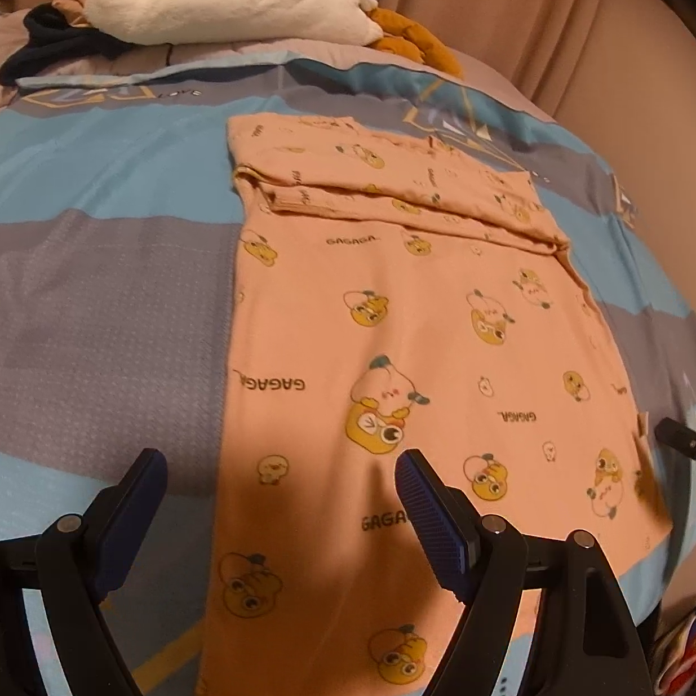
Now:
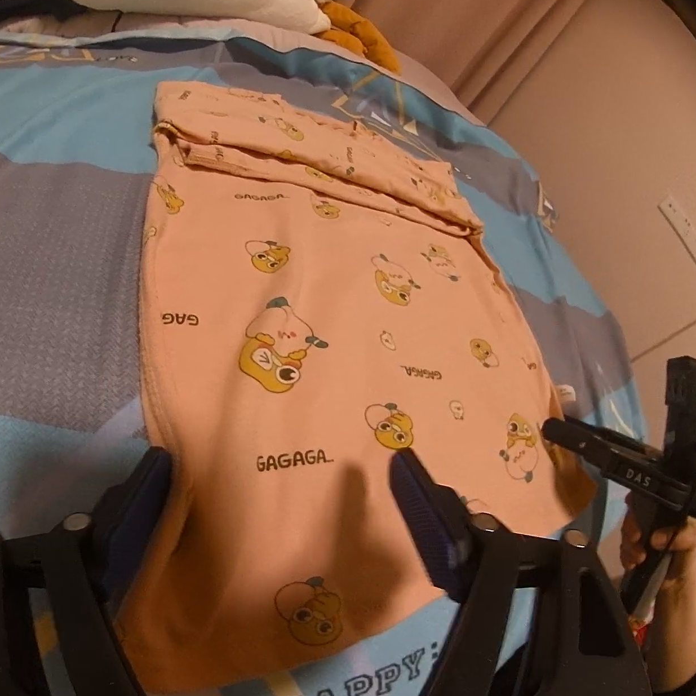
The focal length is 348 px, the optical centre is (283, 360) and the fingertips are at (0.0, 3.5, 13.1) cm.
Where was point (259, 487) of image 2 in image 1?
[362, 545]
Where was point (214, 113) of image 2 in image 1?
[292, 149]
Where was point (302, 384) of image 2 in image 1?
[406, 443]
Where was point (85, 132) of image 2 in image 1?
[165, 181]
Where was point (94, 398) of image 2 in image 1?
[207, 465]
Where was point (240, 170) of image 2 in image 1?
[328, 212]
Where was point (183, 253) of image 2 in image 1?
[283, 311]
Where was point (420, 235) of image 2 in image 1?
[511, 261]
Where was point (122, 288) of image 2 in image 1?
[225, 354]
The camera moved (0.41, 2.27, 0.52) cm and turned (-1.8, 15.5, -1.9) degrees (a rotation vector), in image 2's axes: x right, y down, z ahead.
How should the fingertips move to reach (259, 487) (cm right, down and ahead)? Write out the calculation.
In image 1: (362, 545)
Lens distortion: too large to triangulate
Estimated depth: about 12.0 cm
Right of the camera: about -0.9 cm
Down from the camera: about 4.6 cm
Offset = (right, down, depth) - fingertips = (-0.9, 4.6, 12.0) - (0.0, 3.5, 13.1) = (-0.9, 1.1, -1.1) cm
Would the fingertips close on that exact spot? yes
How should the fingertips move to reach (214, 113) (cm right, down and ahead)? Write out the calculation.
In image 1: (292, 149)
Lens distortion: too large to triangulate
Estimated depth: about 23.4 cm
Right of the camera: about -5.8 cm
Down from the camera: about -20.7 cm
Offset = (right, down, depth) - fingertips = (-5.8, -20.7, 23.4) - (0.0, 3.5, 13.1) = (-5.8, -24.2, 10.3) cm
Would the fingertips close on that exact spot? no
